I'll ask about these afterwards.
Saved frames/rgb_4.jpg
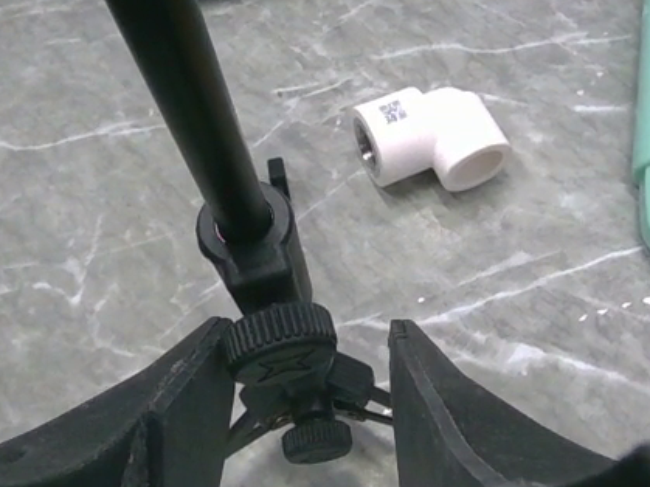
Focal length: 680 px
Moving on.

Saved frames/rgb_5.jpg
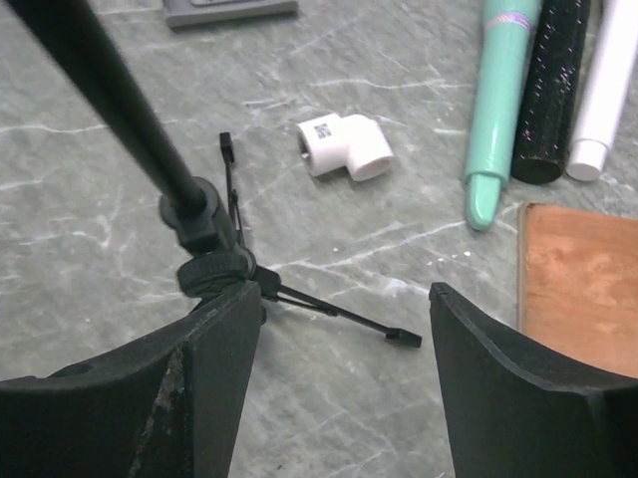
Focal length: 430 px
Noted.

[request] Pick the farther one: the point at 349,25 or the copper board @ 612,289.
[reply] the point at 349,25
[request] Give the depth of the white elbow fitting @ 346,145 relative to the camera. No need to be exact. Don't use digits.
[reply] twenty-nine centimetres
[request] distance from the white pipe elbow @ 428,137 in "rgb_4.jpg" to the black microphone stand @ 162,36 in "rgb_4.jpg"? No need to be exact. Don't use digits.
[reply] twenty-one centimetres
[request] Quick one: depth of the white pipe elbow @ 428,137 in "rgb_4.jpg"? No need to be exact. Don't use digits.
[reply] twenty-nine centimetres
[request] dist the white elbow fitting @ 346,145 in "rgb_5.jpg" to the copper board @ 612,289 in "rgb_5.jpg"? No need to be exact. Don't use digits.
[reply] twenty-one centimetres
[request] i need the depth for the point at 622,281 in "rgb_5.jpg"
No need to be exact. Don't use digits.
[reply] twenty-nine centimetres
